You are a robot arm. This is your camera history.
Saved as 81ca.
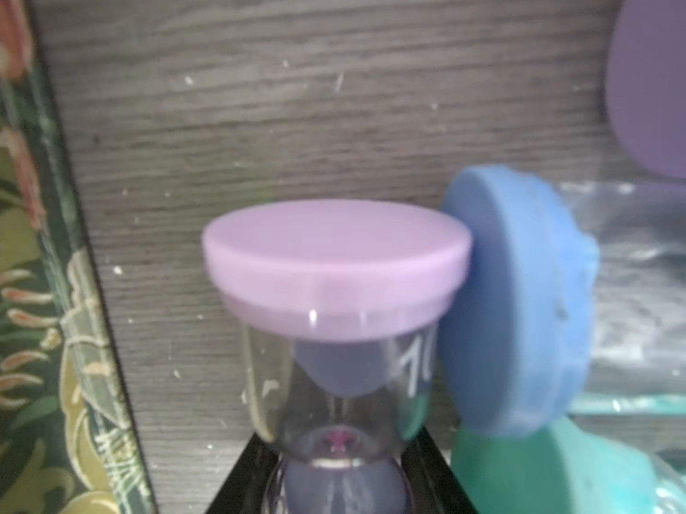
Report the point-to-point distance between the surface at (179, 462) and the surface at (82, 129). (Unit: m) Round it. 0.10
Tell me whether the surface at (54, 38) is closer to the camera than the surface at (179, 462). yep
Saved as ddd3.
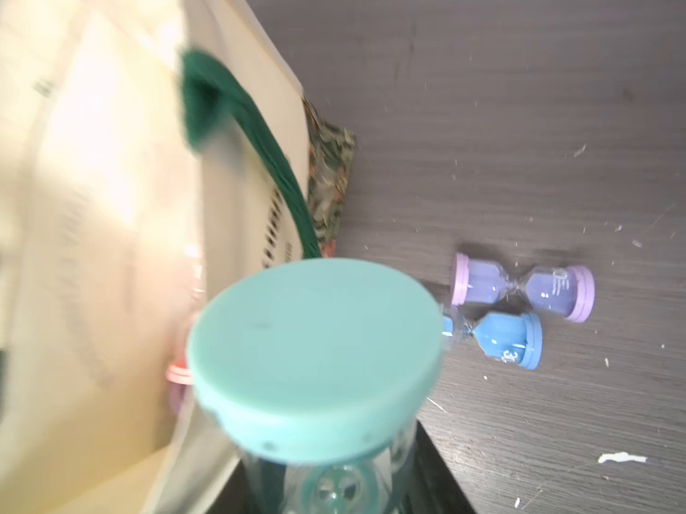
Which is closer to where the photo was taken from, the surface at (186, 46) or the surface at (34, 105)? surface at (186, 46)
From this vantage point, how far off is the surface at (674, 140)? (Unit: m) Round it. 0.26
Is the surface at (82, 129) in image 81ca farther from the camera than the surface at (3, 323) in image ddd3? nope
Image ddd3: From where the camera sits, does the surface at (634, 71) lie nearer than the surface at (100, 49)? nope
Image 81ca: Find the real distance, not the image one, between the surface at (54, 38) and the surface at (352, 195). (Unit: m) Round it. 0.07
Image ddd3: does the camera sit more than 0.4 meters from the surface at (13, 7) nope
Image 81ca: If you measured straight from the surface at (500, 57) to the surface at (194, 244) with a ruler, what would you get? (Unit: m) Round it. 0.08
